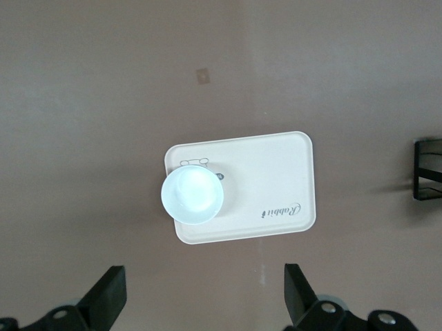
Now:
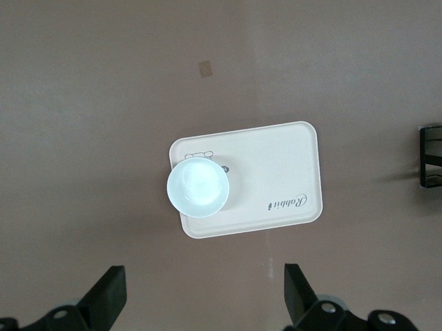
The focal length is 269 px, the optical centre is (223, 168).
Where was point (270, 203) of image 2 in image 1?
[264, 211]
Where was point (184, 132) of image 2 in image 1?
[180, 139]
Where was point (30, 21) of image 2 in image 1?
[28, 23]
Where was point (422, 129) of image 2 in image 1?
[417, 143]
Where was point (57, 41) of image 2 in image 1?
[55, 44]
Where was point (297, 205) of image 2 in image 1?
[290, 213]
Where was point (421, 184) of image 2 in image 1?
[414, 196]
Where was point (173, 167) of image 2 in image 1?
[168, 173]
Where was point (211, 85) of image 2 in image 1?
[208, 93]
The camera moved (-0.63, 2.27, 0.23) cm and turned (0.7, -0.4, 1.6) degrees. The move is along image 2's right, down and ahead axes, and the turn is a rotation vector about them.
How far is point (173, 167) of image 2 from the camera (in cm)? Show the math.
Match in image 1: (168, 173)
Lens distortion: small
Corrected for the turn = (168, 173) rotated by (-0.7, 0.4, -1.6) degrees = (170, 178)
Shift in y = 178 - 167 = 11 px
Pixels from centre = 178 - 168 = 10 px
Depth = (focal length * move down - pixels from centre * move ahead) / shift = (269 * 2.27 - 10 * 0.23) / 11 = (610.63 - 2.3) / 11 = 608.33 / 11 = 55.3 cm
